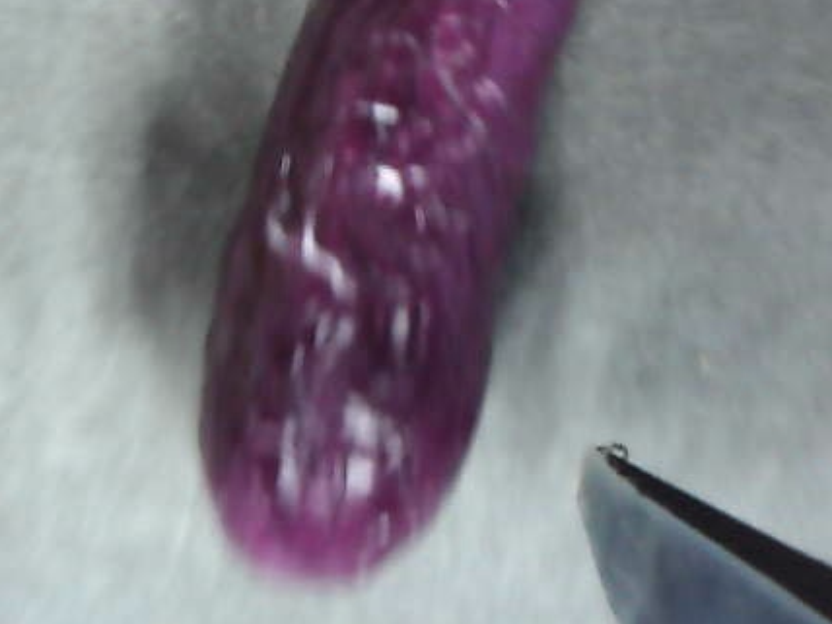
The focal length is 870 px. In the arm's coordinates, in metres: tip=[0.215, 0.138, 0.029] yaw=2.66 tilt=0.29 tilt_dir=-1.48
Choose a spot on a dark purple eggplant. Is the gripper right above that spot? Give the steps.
Dark purple eggplant: at (362, 263)
Going straight down, the gripper lands at: (288, 469)
Gap right in the picture ≈ 0.011 m
Gap up in the picture ≈ 0.033 m
Picture right, in the arm's axes = (cos(yaw), sin(yaw)) = (cos(2.66), sin(2.66)) = (-0.886, 0.463)
Picture up, in the arm's axes = (-sin(yaw), cos(yaw)) = (-0.463, -0.886)
Move = gap right * picture right + gap up * picture up = 0.011 * (-0.886, 0.463) + 0.033 * (-0.463, -0.886) = (-0.025, -0.024) m
Goal = tip + move = (0.215, 0.138) + (-0.025, -0.024) = (0.190, 0.114) m
Distance to move = sqrt((-0.025)^2 + (-0.024)^2) = 0.035 m
Lined up (within 0.02 m)? 0.035 >= 0.02, so no
